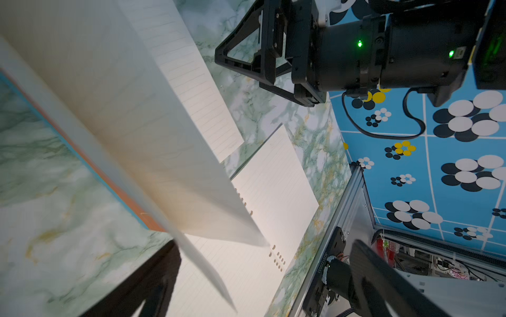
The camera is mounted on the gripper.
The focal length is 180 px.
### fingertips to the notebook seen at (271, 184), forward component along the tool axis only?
Depth-wise, along the approach, the notebook seen at (271, 184) lies in front of the fingers by 19 centimetres.

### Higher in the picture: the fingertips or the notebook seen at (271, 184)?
The notebook seen at (271, 184) is higher in the picture.

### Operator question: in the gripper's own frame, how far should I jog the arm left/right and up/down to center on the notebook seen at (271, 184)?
Aligning the claw with the notebook seen at (271, 184) in the end effector's frame takes 2 centimetres to the right and 10 centimetres down.

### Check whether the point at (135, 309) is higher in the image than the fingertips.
No.

